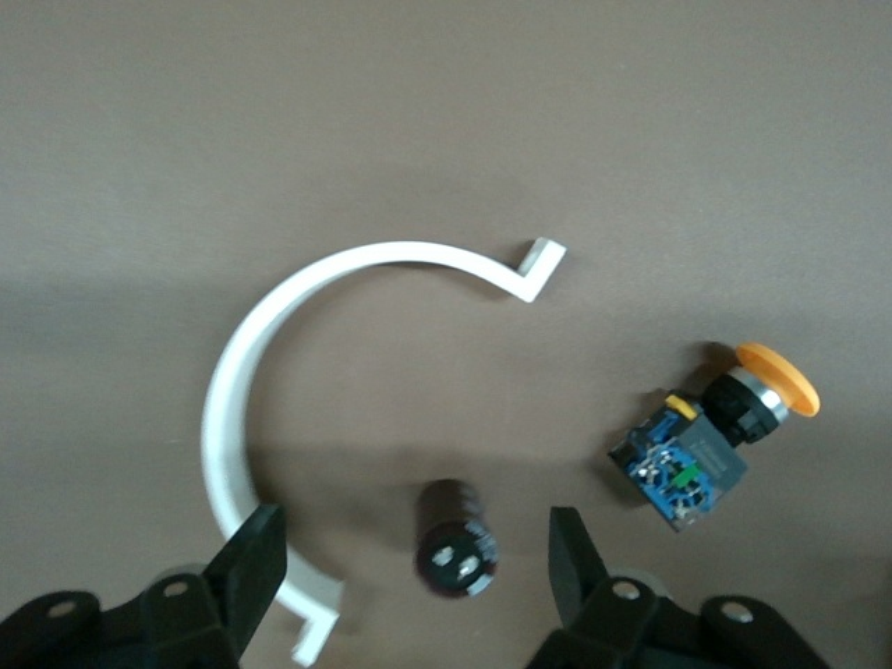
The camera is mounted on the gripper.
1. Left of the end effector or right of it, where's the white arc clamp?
left
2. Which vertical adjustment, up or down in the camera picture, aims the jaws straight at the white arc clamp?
down
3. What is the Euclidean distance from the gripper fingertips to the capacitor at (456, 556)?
about 31 millimetres
